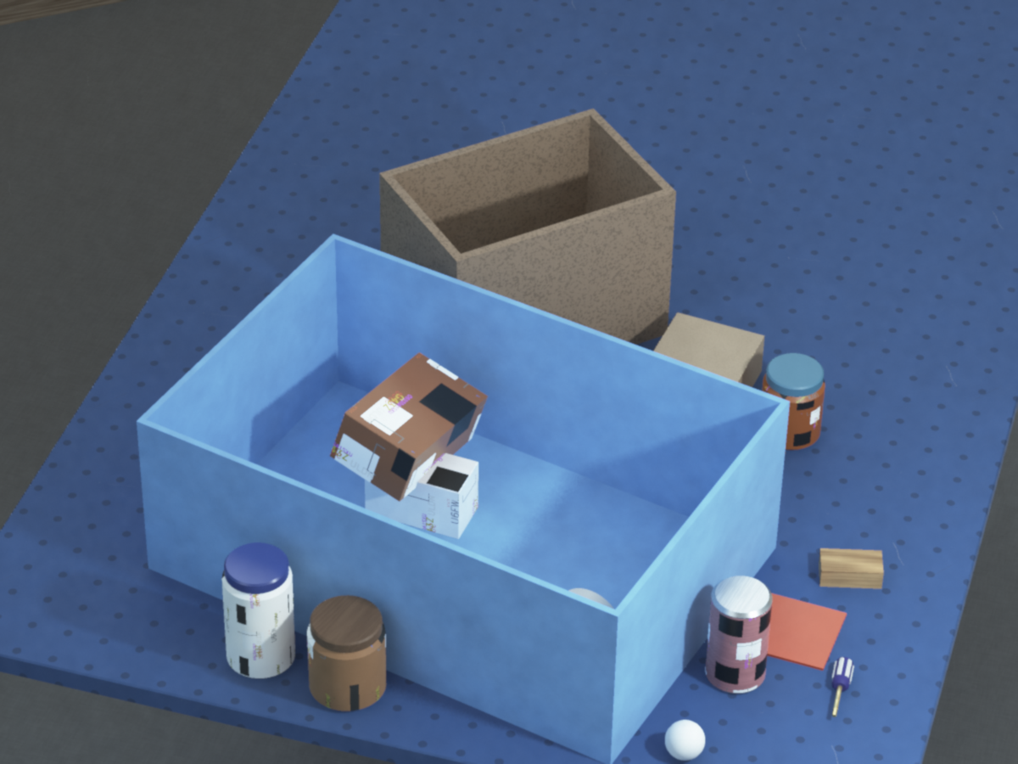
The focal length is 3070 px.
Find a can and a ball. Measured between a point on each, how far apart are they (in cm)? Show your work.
Can: at (738, 634), depth: about 329.6 cm
Ball: at (685, 740), depth: about 325.2 cm
Offset across the image: about 12.4 cm
Depth offset = 329.6 - 325.2 = 4.4 cm
Total distance = sqrt(offset across the image^2 + depth offset^2) = sqrt(12.4^2 + 4.4^2) = 13.2 cm
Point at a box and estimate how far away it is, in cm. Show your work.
Location: (407, 425)
Edges: (375, 388), (438, 459)
Size in the image = sqrt((438 - 375)^2 + (459 - 388)^2) = 95 px
True size: about 11.0 cm
Depth = focal length * true size / size in the image = 3070 * 11.0 / 95 = 355.5 cm
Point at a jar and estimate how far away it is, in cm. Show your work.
Location: (259, 610)
Edges: (255, 542), (261, 677)
Size in the image = sqrt((261 - 255)^2 + (677 - 542)^2) = 135 px
True size: about 15.3 cm
Depth = focal length * true size / size in the image = 3070 * 15.3 / 135 = 347.9 cm
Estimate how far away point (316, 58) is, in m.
4.311
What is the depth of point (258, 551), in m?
3.314
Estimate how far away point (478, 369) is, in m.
3.619
